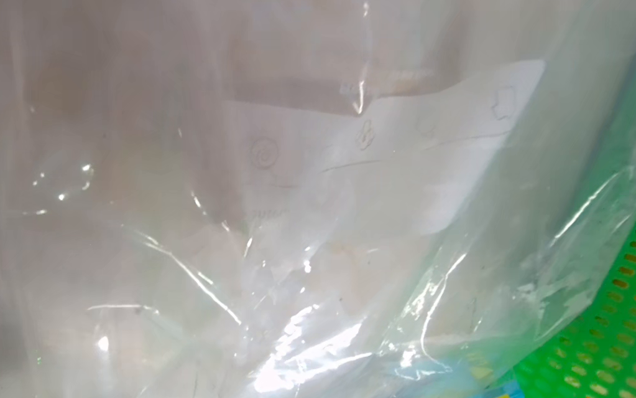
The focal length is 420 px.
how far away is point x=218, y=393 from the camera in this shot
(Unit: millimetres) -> Looks like 145 millimetres.
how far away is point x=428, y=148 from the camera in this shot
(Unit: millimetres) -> Looks like 187 millimetres.
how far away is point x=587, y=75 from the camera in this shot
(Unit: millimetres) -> Looks like 267 millimetres.
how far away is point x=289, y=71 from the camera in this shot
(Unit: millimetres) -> Looks like 133 millimetres.
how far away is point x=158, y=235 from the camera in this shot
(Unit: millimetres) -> Looks like 116 millimetres.
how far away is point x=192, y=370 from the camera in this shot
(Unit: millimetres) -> Looks like 135 millimetres.
